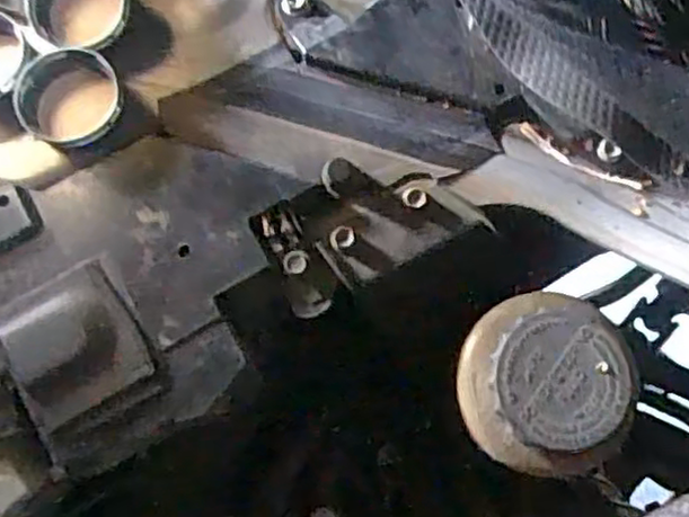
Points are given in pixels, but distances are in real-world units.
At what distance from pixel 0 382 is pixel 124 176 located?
4.40 inches

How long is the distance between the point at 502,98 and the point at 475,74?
19mm

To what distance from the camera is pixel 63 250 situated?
38.5cm

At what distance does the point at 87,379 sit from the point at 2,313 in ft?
0.17

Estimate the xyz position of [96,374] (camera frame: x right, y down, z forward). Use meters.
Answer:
(-0.114, 0.053, 0.373)

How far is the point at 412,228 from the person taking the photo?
1.274ft

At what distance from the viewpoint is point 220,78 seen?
1.359 feet

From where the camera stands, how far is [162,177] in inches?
15.57

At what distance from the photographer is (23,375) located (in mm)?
375

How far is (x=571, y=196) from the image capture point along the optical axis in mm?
387

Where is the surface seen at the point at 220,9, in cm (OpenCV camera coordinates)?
(-6.7, -13.6, 42.3)

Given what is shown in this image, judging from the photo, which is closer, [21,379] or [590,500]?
[21,379]

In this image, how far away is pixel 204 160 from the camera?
1.305 feet

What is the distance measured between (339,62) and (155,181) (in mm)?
111

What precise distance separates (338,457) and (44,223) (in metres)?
0.22

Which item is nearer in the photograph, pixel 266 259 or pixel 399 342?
pixel 266 259

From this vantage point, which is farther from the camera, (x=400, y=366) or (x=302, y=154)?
(x=400, y=366)

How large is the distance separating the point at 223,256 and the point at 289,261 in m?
0.03

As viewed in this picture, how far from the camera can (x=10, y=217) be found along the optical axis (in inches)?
15.37

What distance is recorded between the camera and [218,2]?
1.390 feet

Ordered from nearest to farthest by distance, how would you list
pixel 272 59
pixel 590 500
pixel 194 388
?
pixel 194 388 < pixel 272 59 < pixel 590 500

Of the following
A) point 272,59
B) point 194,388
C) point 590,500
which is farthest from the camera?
point 590,500

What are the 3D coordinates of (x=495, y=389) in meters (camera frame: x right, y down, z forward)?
(0.070, 0.060, 0.361)
